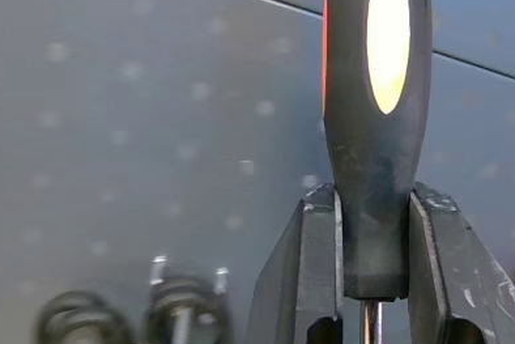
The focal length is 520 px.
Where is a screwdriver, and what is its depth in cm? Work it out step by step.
Pixel: (377, 5)
Edge pixels: (327, 145), (421, 145)
Span in pixels = 421 - 327 = 94 px
Real span ≈ 2.1 cm
Distance = focal length × real span / span in pixels = 520 × 2.1 / 94 = 11.6 cm
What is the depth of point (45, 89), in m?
0.18
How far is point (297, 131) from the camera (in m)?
0.20
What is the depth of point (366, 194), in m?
0.11
